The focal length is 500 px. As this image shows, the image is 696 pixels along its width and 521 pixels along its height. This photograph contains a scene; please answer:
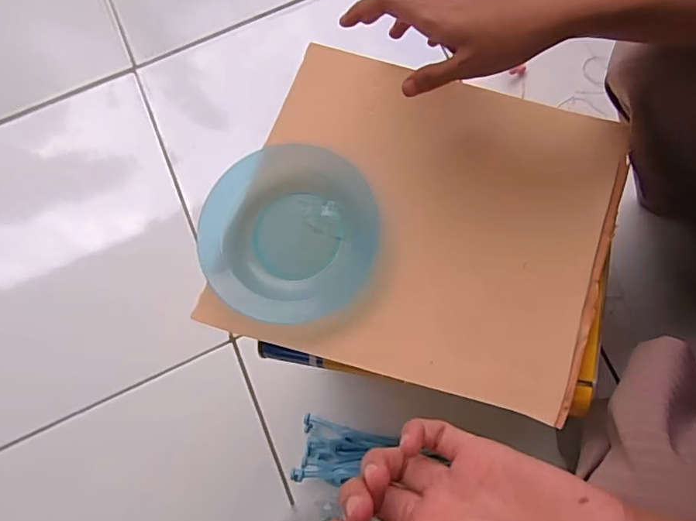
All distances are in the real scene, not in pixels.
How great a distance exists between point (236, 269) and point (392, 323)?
121 millimetres

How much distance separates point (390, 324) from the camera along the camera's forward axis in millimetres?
382

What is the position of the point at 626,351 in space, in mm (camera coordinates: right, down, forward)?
(334, 109, 571)

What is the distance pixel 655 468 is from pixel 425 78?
268mm

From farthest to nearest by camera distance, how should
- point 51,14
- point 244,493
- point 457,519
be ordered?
point 51,14, point 244,493, point 457,519

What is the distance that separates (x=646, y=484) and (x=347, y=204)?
263mm

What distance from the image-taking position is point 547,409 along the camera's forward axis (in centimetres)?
35.2

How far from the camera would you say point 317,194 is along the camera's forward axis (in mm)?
393

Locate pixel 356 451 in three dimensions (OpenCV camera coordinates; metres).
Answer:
(0.016, 0.209, 0.595)

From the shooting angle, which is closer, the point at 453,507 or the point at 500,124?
the point at 453,507

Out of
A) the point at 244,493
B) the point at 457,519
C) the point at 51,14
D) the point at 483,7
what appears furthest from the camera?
the point at 51,14

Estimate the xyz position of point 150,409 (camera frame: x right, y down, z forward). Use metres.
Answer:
(-0.240, 0.182, 0.718)

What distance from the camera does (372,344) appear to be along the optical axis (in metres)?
0.383

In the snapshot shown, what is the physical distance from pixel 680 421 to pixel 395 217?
0.754 ft

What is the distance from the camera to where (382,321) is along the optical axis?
1.258ft

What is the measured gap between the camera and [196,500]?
0.714 metres

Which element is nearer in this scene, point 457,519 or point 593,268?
point 457,519

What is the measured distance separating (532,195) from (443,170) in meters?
0.073

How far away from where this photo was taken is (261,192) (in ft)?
1.280

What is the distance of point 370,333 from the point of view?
38.4cm

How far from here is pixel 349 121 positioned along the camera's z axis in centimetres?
40.5

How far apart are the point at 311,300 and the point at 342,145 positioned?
0.122 m
